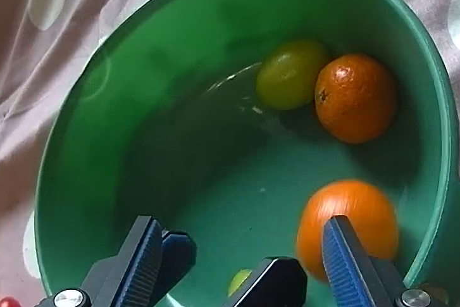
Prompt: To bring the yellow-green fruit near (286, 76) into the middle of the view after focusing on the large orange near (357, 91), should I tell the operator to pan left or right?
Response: left

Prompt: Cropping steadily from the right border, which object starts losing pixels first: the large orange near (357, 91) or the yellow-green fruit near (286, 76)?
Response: the large orange

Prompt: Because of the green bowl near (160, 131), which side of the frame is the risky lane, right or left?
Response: left

